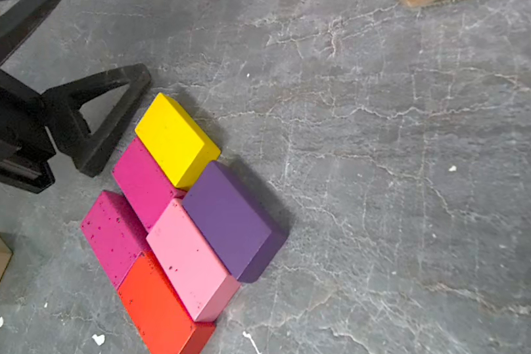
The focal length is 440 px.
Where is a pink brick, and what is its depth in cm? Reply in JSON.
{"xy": [202, 282], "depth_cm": 22.2}
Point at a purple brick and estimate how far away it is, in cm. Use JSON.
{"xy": [242, 232], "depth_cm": 21.8}
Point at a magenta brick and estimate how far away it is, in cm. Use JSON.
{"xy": [141, 178], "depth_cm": 26.9}
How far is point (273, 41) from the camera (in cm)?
26.6
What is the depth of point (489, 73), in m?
0.195
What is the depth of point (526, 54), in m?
0.189
